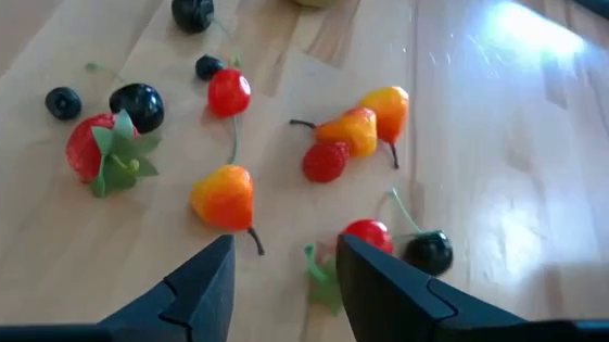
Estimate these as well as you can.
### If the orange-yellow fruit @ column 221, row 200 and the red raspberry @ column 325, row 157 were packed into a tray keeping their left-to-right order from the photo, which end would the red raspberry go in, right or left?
right

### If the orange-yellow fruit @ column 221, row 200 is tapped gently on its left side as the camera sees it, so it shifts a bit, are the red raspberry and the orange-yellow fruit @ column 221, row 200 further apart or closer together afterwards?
closer together

